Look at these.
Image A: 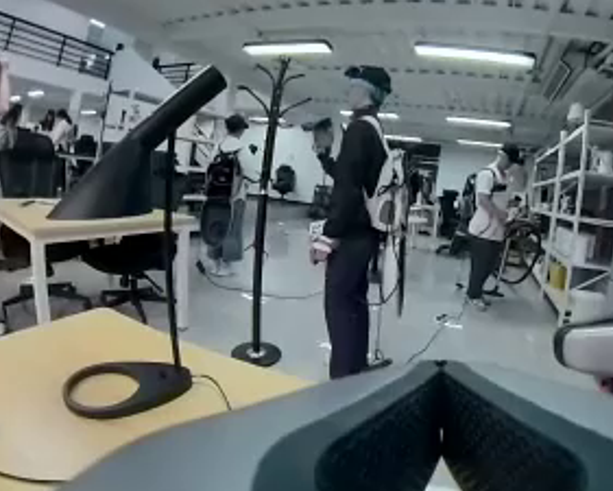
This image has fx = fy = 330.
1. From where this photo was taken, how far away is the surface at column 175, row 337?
Approximately 2ft.
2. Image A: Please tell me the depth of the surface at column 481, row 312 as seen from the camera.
Approximately 10ft.
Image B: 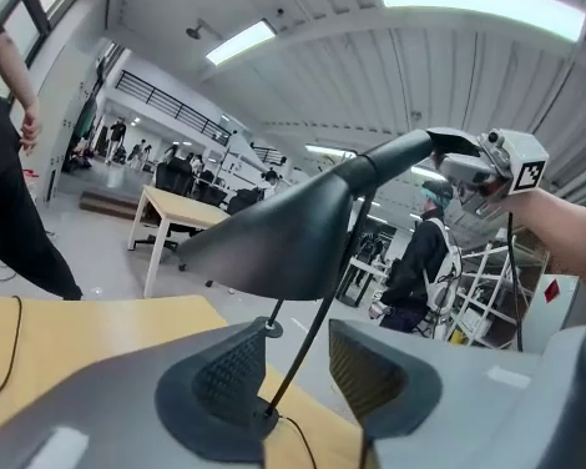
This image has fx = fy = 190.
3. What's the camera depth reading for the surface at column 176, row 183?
Depth: 7ft.
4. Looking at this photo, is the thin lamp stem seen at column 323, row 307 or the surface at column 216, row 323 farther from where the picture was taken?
My answer is the surface at column 216, row 323.
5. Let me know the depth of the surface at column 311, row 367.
Approximately 5ft.
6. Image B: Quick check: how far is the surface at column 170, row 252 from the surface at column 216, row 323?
Roughly 7ft.
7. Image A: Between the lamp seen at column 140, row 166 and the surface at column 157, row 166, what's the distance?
Roughly 8ft.
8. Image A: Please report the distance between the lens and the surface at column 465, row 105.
Roughly 14ft from the viewpoint.
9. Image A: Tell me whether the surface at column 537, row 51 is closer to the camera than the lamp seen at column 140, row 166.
no
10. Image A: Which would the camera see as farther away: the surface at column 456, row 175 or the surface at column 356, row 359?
The more distant is the surface at column 456, row 175.
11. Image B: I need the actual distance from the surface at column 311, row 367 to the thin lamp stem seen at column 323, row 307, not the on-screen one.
~5ft
